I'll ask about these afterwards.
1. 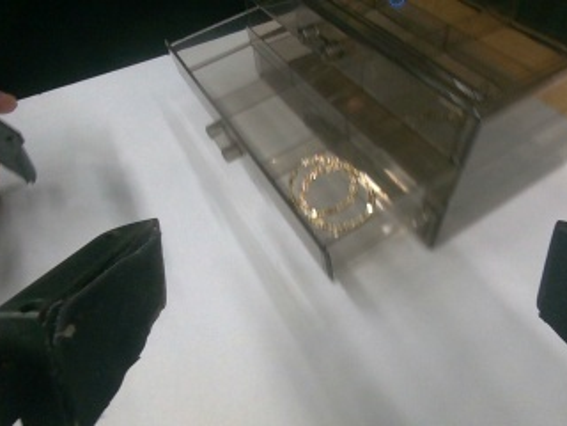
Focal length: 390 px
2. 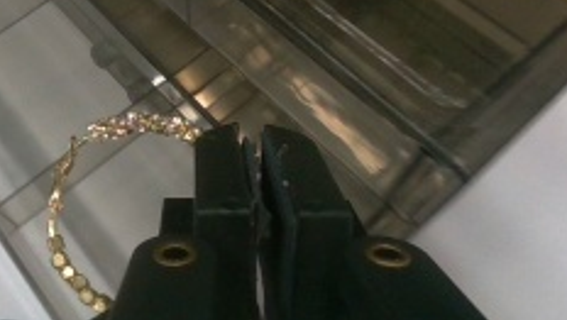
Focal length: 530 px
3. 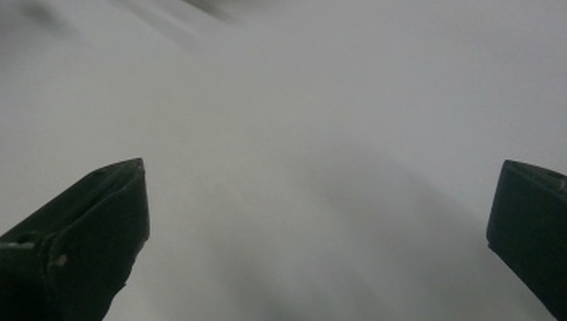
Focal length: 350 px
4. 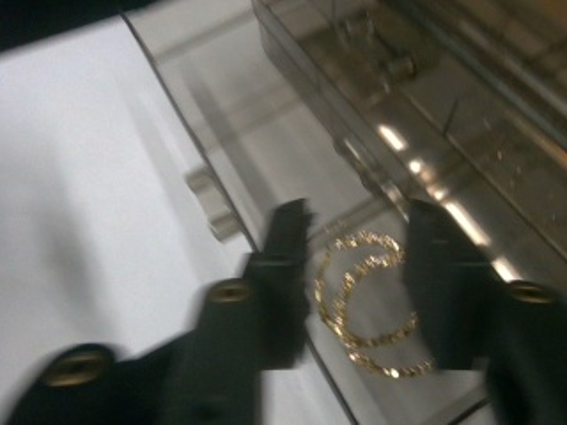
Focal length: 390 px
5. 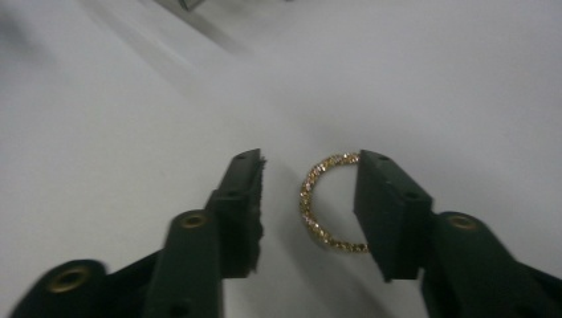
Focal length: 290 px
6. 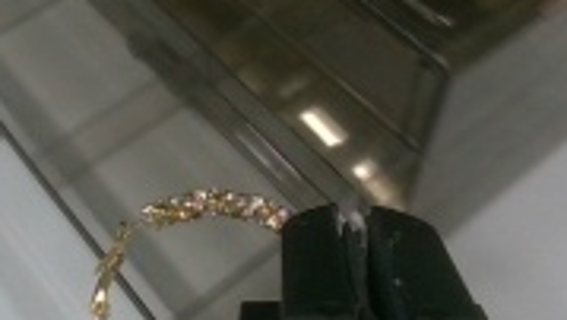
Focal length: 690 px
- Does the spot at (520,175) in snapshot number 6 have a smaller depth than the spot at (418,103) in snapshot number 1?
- no
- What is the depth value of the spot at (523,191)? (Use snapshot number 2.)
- 8.6 inches
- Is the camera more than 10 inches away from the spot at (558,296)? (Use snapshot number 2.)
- no
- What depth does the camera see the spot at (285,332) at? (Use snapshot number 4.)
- 3.2 inches
